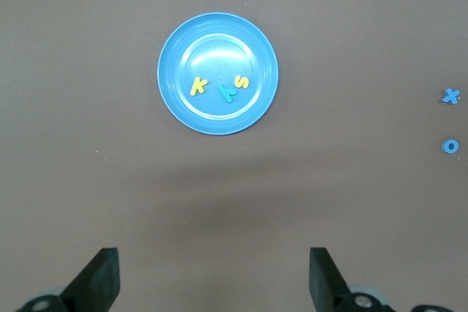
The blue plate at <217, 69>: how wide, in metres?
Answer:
That'd be about 0.20 metres.
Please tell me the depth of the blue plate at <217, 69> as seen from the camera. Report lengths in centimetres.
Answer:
Close to 55 centimetres.
